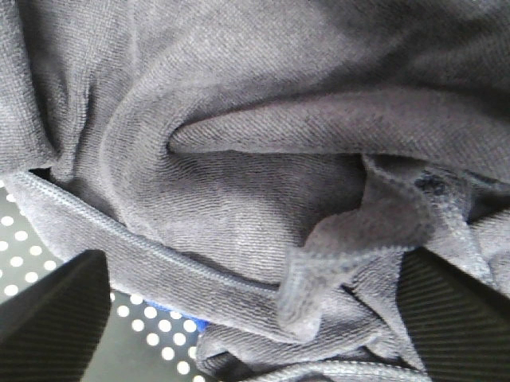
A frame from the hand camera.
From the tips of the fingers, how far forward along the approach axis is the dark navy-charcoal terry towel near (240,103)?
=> Something like 49 millimetres.
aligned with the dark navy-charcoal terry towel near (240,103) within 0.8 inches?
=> no
